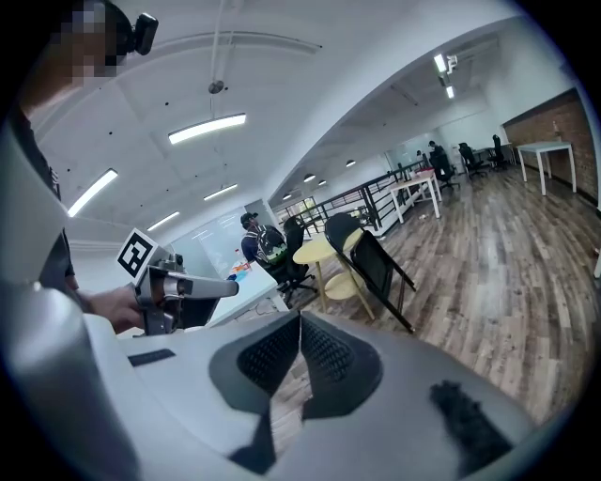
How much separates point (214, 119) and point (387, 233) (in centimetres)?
341.1

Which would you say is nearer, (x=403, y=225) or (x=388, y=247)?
(x=388, y=247)

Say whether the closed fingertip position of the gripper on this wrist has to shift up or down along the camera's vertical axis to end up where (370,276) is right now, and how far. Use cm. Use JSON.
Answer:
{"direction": "down", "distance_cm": 16.9}

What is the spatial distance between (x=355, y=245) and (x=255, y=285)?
66.5 centimetres

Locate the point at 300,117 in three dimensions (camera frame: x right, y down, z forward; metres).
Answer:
(-0.080, -2.608, 2.466)

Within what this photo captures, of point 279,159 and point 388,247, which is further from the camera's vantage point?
point 279,159

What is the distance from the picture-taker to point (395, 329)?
2.735 feet

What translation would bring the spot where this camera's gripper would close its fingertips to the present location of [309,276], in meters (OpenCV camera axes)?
(0.095, 0.515, 2.050)

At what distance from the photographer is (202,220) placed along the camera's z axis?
183.51 inches

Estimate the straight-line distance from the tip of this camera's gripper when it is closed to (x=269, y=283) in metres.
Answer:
0.70

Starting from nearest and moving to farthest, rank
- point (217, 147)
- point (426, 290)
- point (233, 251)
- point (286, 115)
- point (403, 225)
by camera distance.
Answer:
point (426, 290) → point (403, 225) → point (286, 115) → point (217, 147) → point (233, 251)

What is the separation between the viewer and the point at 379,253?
3.500 feet

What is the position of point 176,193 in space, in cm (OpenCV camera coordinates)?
(-444.9, -164.3, 381.0)

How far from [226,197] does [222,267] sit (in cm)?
273.4

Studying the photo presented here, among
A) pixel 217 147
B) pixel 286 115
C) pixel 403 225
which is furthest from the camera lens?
pixel 217 147

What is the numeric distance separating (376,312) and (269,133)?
15.093ft

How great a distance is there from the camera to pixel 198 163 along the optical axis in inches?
130.46

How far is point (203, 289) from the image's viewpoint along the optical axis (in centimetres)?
17.1

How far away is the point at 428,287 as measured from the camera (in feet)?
3.19

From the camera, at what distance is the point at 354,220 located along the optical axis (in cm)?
109.3

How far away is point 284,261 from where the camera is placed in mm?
1757

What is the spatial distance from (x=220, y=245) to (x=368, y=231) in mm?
5501

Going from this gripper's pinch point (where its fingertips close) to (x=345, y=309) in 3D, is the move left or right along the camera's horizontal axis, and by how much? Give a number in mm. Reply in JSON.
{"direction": "right", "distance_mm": 415}

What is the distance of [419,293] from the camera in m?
0.98

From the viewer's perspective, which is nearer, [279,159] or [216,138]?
[216,138]

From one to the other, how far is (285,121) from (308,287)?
367.3 cm

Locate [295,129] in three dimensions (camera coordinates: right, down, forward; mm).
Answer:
(-193, -2539, 2749)
